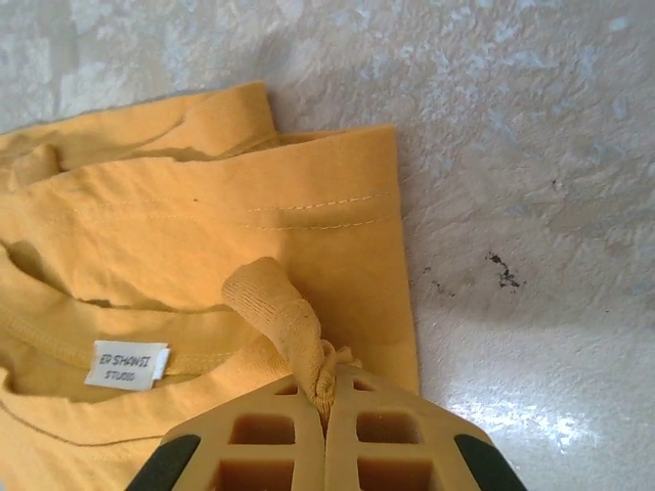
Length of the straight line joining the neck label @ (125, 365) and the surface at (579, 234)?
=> About 14.8 centimeters.
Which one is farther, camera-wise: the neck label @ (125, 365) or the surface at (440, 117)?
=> I'd go with the neck label @ (125, 365).
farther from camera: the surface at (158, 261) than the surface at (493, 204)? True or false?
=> true
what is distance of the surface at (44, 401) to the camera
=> That's 15.5 centimeters.
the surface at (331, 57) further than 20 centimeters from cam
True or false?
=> false
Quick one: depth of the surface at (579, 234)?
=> 9.0 centimeters or so.
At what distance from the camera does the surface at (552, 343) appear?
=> Its depth is about 9.8 centimeters.
